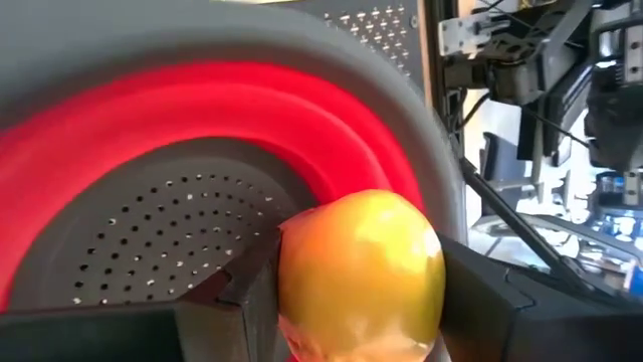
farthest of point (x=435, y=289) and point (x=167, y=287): point (x=167, y=287)
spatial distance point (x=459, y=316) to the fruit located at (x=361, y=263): 31 mm
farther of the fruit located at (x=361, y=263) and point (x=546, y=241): point (x=546, y=241)
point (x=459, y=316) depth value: 82 mm
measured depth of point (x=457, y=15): 528 mm
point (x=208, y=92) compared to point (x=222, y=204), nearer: point (x=208, y=92)
